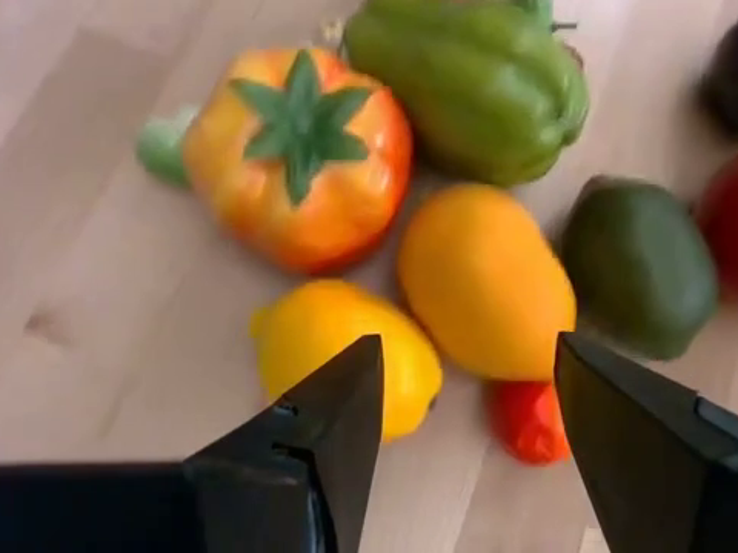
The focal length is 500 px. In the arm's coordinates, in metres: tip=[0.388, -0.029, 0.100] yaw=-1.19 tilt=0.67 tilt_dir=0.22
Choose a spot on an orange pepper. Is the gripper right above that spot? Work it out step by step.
Orange pepper: at (297, 154)
Spot straight below the gripper: (423, 387)
Gap right in the picture ≈ -0.043 m
Gap up in the picture ≈ 0.069 m
Picture right, in the arm's axes = (cos(yaw), sin(yaw)) = (cos(-1.19), sin(-1.19)) = (0.372, -0.928)
Picture up, in the arm's axes = (-sin(yaw), cos(yaw)) = (0.928, 0.372)
Move = gap right × picture right + gap up × picture up = -0.043 × (0.372, -0.928) + 0.069 × (0.928, 0.372) = (0.048, 0.066) m
New position = tip + move = (0.388, -0.029) + (0.048, 0.066) = (0.436, 0.037) m
Distance to move = √(0.048² + 0.066²) = 0.082 m
Lined up (within 0.02 m)? 0.082 ≥ 0.02, so no
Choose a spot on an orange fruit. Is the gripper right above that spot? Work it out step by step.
Orange fruit: at (483, 280)
Spot straight below the gripper: (423, 387)
Gap right in the picture ≈ 0.018 m
Gap up in the picture ≈ 0.034 m
Picture right, in the arm's axes = (cos(yaw), sin(yaw)) = (cos(-1.19), sin(-1.19)) = (0.372, -0.928)
Picture up, in the arm's axes = (-sin(yaw), cos(yaw)) = (0.928, 0.372)
Move = gap right × picture right + gap up × picture up = 0.018 × (0.372, -0.928) + 0.034 × (0.928, 0.372) = (0.038, -0.004) m
New position = tip + move = (0.388, -0.029) + (0.038, -0.004) = (0.426, -0.033) m
Distance to move = √(0.038² + (-0.004)²) = 0.038 m
Lined up (within 0.02 m)? 0.038 ≥ 0.02, so no
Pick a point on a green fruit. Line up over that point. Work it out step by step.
Green fruit: at (640, 266)
Spot straight below the gripper: (423, 387)
Gap right in the picture ≈ 0.079 m
Gap up in the picture ≈ 0.043 m
Picture right, in the arm's axes = (cos(yaw), sin(yaw)) = (cos(-1.19), sin(-1.19)) = (0.372, -0.928)
Picture up, in the arm's axes = (-sin(yaw), cos(yaw)) = (0.928, 0.372)
Move = gap right × picture right + gap up × picture up = 0.079 × (0.372, -0.928) + 0.043 × (0.928, 0.372) = (0.069, -0.057) m
New position = tip + move = (0.388, -0.029) + (0.069, -0.057) = (0.457, -0.086) m
Distance to move = √(0.069² + (-0.057)²) = 0.089 m
Lined up to begin with (within 0.02 m)? 0.089 ≥ 0.02, so no
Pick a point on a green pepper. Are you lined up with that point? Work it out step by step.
Green pepper: at (469, 85)
Spot straight below the gripper: (423, 387)
Gap right in the picture ≈ 0.011 m
Gap up in the picture ≈ 0.096 m
Picture right, in the arm's axes = (cos(yaw), sin(yaw)) = (cos(-1.19), sin(-1.19)) = (0.372, -0.928)
Picture up, in the arm's axes = (-sin(yaw), cos(yaw)) = (0.928, 0.372)
Move = gap right × picture right + gap up × picture up = 0.011 × (0.372, -0.928) + 0.096 × (0.928, 0.372) = (0.093, 0.026) m
New position = tip + move = (0.388, -0.029) + (0.093, 0.026) = (0.481, -0.003) m
Distance to move = √(0.093² + 0.026²) = 0.097 m
Lined up (within 0.02 m)? 0.097 ≥ 0.02, so no
